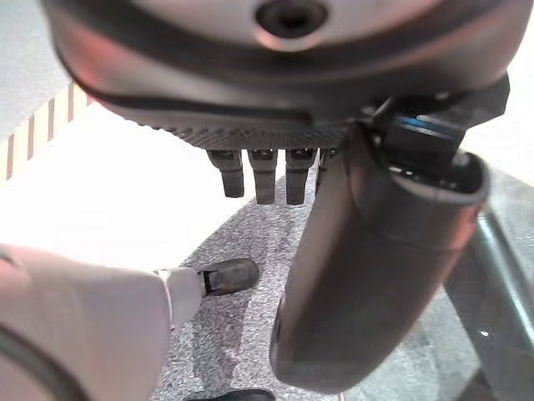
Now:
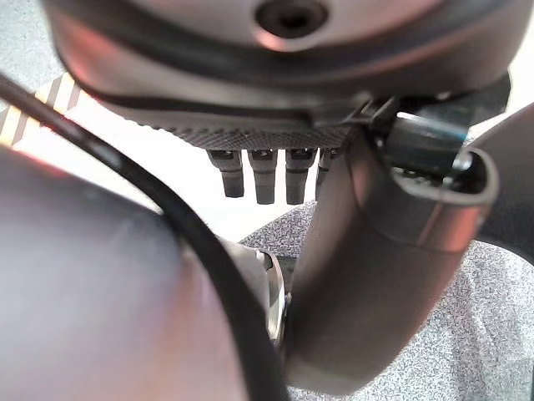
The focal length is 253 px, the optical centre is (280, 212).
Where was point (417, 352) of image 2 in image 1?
hidden
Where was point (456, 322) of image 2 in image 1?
hidden
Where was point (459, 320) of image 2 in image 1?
hidden
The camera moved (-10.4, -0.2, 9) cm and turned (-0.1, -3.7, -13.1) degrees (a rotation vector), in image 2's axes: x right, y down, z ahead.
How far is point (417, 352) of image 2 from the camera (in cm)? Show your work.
Match in image 1: hidden, so can't triangulate
Depth ≈ 47.8 cm
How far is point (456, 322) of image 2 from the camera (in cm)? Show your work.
Match in image 1: hidden, so can't triangulate
Depth ≈ 49.5 cm
